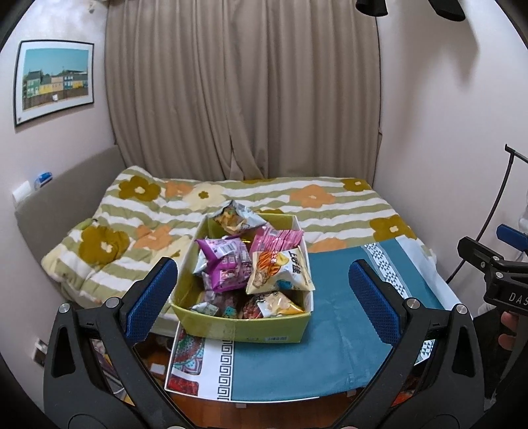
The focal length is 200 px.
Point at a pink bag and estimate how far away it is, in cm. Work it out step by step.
Position in the image: (276, 238)
Edge pixels: (252, 242), (303, 234)
Apparent size = sqrt((303 - 252)^2 + (242 - 234)^2) = 52 px
Actual size: about 12.5 cm
Depth = focal length * actual size / apparent size = 200 * 12.5 / 52 = 48.1 cm
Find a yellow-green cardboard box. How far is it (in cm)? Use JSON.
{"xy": [243, 327], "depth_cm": 31.0}
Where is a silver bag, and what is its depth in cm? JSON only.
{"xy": [236, 219], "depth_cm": 49.9}
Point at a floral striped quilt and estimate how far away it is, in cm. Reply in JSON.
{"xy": [297, 198], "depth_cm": 127.4}
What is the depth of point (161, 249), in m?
0.88
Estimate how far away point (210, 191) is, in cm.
130.3
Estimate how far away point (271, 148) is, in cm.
155.3
